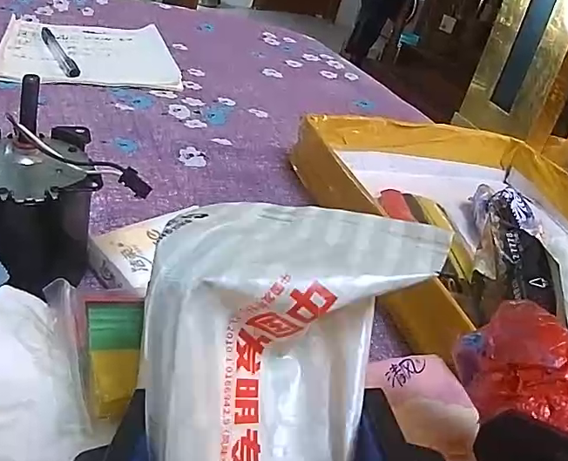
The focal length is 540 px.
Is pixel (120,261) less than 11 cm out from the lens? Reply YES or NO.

NO.

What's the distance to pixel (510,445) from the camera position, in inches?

4.6 in.

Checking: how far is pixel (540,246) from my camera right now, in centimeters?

27.1 cm.

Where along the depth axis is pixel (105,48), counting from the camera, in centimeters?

50.1 cm.

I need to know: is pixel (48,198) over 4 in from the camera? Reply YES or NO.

YES.

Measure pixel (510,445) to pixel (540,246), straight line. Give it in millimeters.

182 mm.

